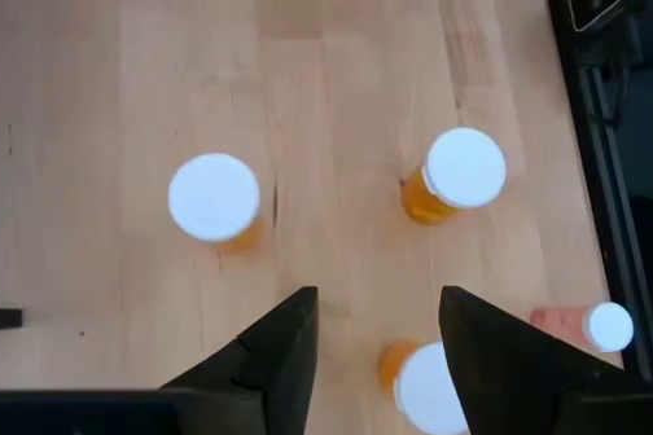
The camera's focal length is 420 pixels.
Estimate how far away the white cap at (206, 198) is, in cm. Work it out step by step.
Real size ≈ 4.3 cm
Endpoints: (169, 198), (259, 198)
Size in pixels = 259 − 169 = 90 px
Distance = focal length × real size / size in pixels = 420 × 4.3 / 90 = 20.1 cm
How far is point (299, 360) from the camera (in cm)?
8.3
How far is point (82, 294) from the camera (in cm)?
24.7
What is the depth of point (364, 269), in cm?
27.6
